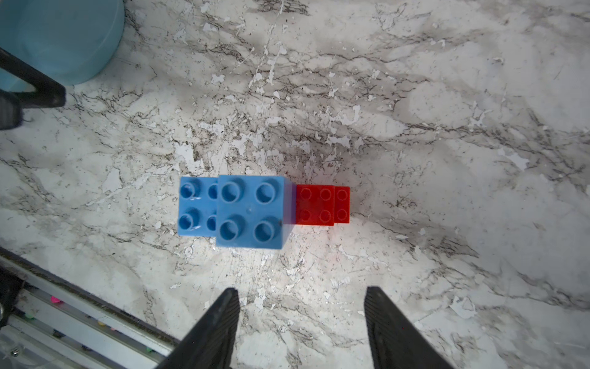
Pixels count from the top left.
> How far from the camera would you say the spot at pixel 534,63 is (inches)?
It's 8.6 inches away.
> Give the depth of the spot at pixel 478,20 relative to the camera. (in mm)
Depth: 225 millimeters.
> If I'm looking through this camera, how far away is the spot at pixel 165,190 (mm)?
Close to 239 millimeters.
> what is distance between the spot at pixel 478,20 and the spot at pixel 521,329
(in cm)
roughly 30.5 centimeters
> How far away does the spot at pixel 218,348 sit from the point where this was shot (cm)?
The spot at pixel 218,348 sits about 7.9 centimeters away.
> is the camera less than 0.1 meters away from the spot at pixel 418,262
No
